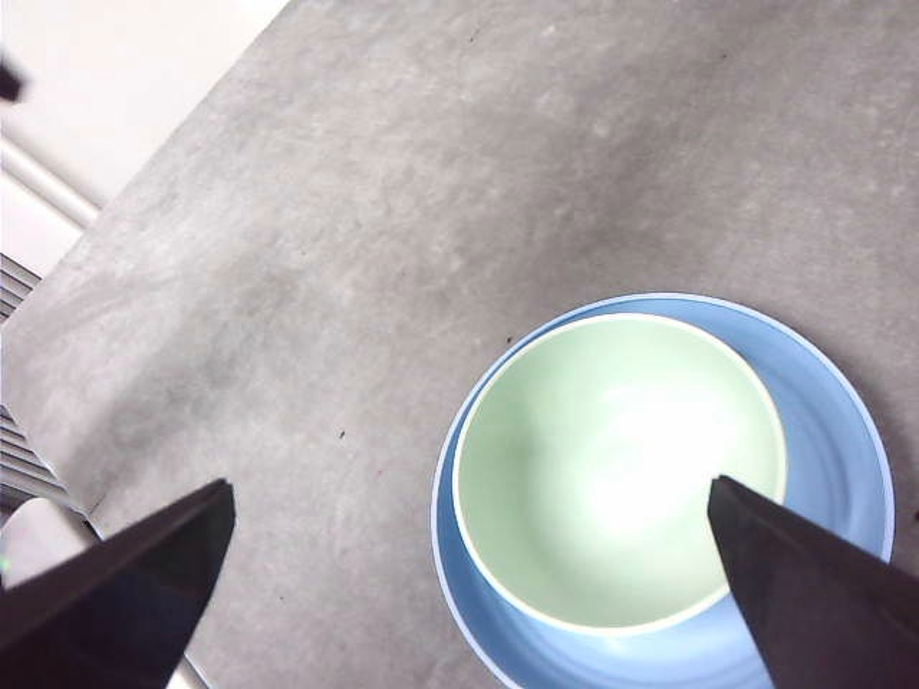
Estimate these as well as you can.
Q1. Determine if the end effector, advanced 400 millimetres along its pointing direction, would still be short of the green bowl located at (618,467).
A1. no

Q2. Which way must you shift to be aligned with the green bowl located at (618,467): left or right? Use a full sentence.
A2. Compared with the jaws, the green bowl located at (618,467) is off to the right.

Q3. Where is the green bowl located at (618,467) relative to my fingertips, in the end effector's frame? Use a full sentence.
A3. The gripper should go 72 millimetres right, 101 millimetres down and 172 millimetres forward.

